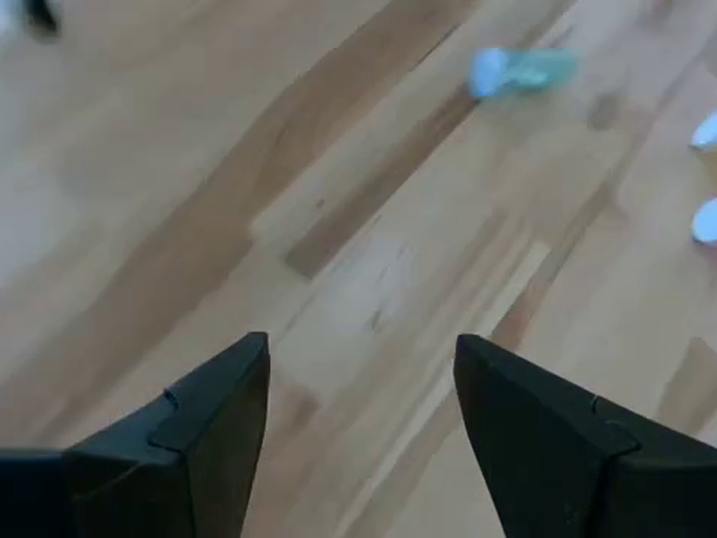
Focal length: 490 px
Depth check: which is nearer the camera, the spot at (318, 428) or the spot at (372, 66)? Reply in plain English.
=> The nearer to the camera, of the spot at (318, 428) and the spot at (372, 66), is the spot at (318, 428).
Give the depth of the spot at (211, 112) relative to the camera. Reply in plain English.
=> The distance between the lens and the spot at (211, 112) is 256 mm.
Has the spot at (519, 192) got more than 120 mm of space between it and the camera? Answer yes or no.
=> yes
